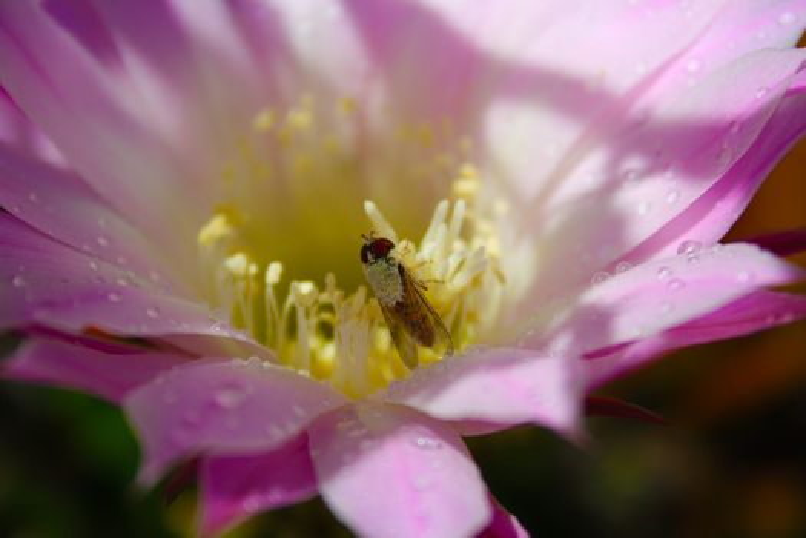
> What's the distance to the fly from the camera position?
Approx. 14.2 centimetres
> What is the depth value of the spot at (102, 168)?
Approx. 14.8 centimetres
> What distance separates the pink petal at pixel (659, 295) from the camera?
Approx. 12.5 centimetres
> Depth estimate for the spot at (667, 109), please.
Approx. 14.3 centimetres
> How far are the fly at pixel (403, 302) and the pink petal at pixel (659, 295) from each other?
Approx. 2.4 centimetres
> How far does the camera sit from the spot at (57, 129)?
Approx. 14.4 centimetres
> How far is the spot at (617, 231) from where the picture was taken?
Approx. 14.2 centimetres
